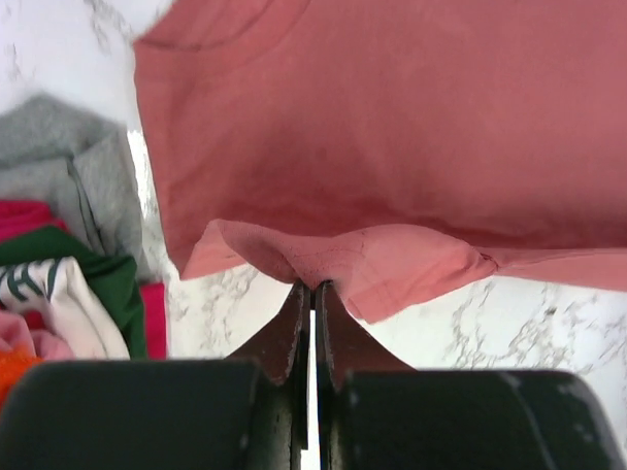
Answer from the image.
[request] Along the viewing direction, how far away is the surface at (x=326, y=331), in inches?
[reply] 4 inches
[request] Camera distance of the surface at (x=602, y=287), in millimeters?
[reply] 384 millimeters
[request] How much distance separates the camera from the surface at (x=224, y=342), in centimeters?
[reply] 33 centimeters
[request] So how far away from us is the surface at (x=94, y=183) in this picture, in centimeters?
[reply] 25 centimeters
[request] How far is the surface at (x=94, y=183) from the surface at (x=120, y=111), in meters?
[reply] 0.05 meters
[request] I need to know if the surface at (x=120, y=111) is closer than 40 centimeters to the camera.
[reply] yes
